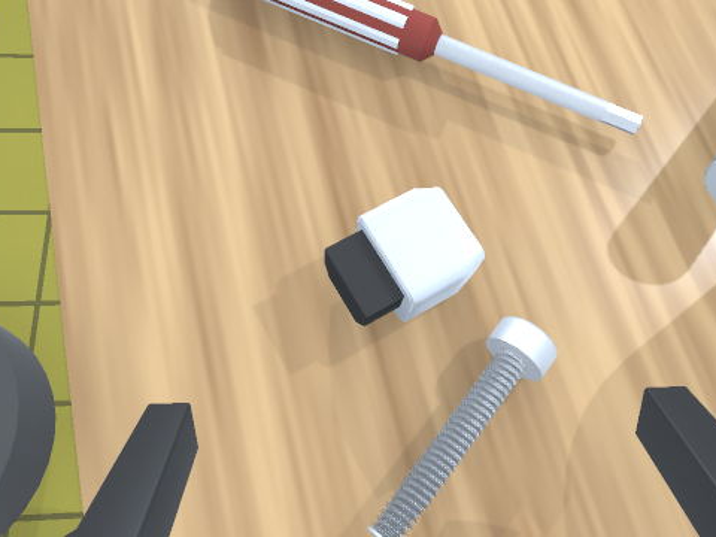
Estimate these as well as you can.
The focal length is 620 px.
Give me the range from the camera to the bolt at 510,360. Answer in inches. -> About 5.6 inches.
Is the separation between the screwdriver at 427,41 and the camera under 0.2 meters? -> Yes.
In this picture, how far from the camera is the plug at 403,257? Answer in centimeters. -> About 13.9 centimeters.
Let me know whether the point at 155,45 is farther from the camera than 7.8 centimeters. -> Yes.
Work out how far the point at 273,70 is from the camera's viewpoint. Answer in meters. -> About 0.177 meters.
